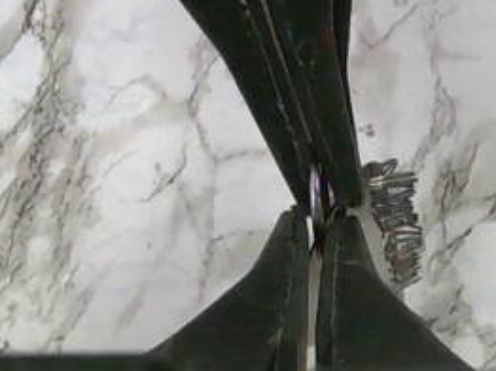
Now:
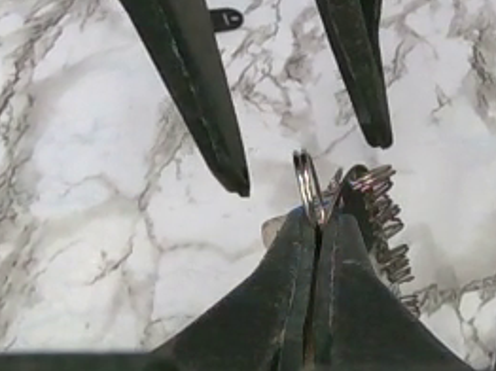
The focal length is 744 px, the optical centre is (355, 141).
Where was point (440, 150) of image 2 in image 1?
out of view
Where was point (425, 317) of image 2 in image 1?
[495, 225]
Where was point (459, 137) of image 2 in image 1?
out of view
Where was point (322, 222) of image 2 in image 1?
on the gripper
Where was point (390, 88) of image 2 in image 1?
out of view
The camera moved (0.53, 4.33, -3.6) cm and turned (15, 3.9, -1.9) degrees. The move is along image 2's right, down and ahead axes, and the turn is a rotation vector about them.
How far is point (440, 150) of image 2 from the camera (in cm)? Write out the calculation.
Match in image 1: out of view, so can't triangulate
Depth by eye ≈ 43.8 cm
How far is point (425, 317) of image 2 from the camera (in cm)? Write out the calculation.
Match in image 1: (495, 225)
Lens distortion: small
With the camera's turn undone = (495, 225) rotated by (-15, -3.9, 1.9) degrees = (444, 435)
Parallax in y = 435 - 317 = 118 px
Pixels from centre = 435 - 141 = 294 px
Depth = (focal length * move down - pixels from centre * move ahead) / parallax = (744 * 4.33 - 294 * (-3.6)) / 118 = (3221.52 - (-1058.4)) / 118 = 4279.92 / 118 = 36.3 cm
